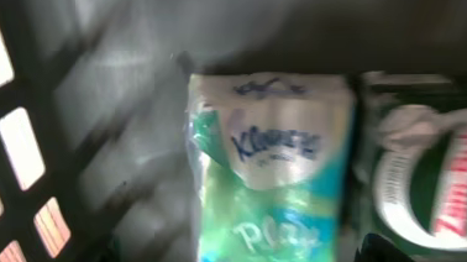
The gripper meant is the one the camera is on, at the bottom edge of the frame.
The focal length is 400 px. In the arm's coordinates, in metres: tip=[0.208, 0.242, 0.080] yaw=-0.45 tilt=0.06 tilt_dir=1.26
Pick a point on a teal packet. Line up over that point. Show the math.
Teal packet: pixel (271, 119)
Spot straight below the gripper: (234, 182)
Error right in the picture ≈ 0.011 m
Error up in the picture ≈ 0.021 m
Picture right, in the arm's axes = (cos(yaw), sin(yaw)) = (cos(-0.45), sin(-0.45)) = (0.900, -0.435)
Picture up, in the arm's axes = (-sin(yaw), cos(yaw)) = (0.435, 0.900)
Move = error right · picture right + error up · picture up = 0.011 · (0.900, -0.435) + 0.021 · (0.435, 0.900) = (0.019, 0.014) m
New position = tip + move = (0.208, 0.242) + (0.019, 0.014) = (0.227, 0.256) m
Length of the move = √(0.019² + 0.014²) = 0.024 m
Lined up before the move (within 0.02 m)? 0.024 ≥ 0.02, so no
